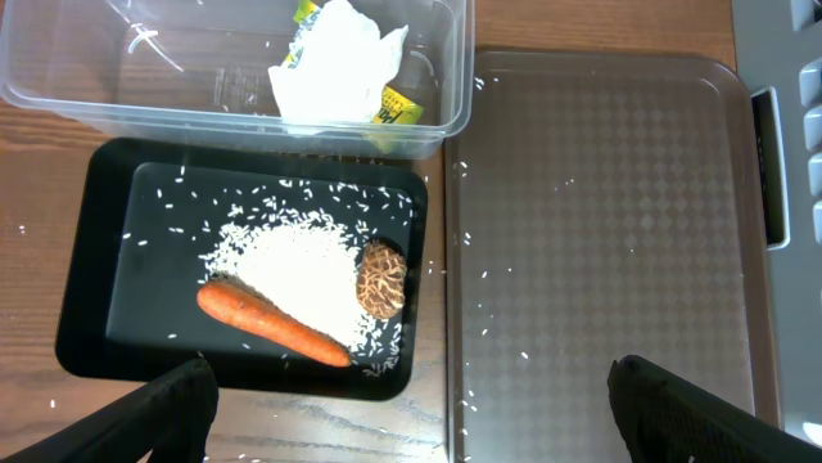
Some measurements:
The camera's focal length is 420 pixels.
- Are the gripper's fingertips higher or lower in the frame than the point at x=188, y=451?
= higher
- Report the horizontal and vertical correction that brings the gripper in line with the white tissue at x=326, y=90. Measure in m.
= left: 0.071, then up: 0.026
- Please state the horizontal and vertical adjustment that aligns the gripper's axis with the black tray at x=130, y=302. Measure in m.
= left: 0.242, then down: 0.138
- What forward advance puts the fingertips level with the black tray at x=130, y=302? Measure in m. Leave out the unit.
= 0.219
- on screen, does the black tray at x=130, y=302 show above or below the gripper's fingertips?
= above
